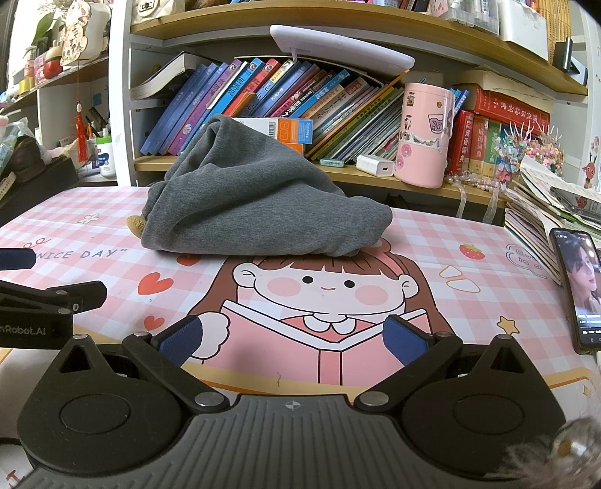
From where the picture was taken, the surface at [491, 199] is about 39.0 cm away.
Measured from the camera, the surface at [260, 87] is 44.5 cm away.
From the look of it, the surface at [239, 137] is 29.2 cm from the camera.
Along the camera's viewing axis, the surface at [79, 278] is 22.1 cm out.
